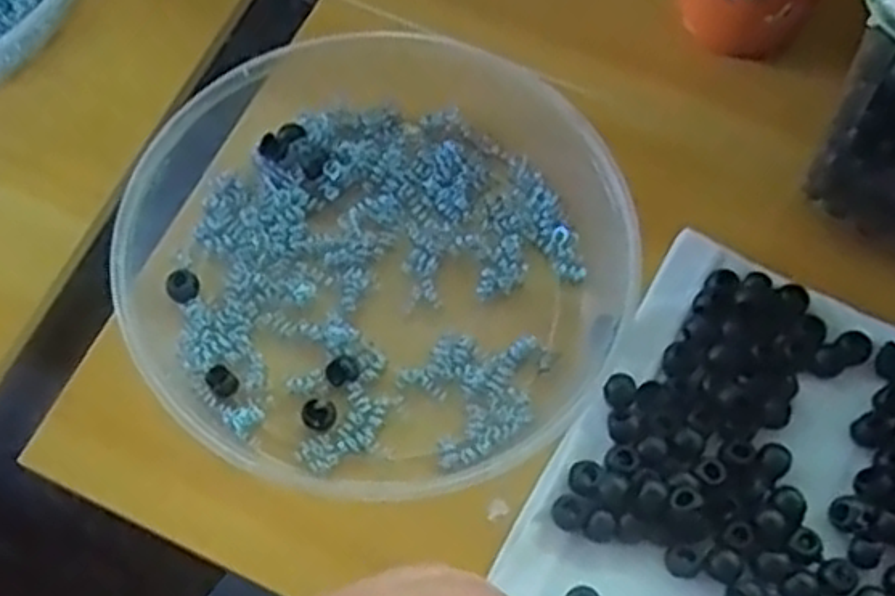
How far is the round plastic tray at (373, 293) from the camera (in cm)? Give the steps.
Edge pixels: (108, 273), (642, 270)
Physical span ≈ 25.1 cm
Span in the image = sqrt((642 - 108)^2 + (273 - 270)^2) = 534 px
Focal length ≈ 980 px
Distance from the camera = focal length * physical span / span in the image = 980 * 25.1 / 534 = 46.1 cm
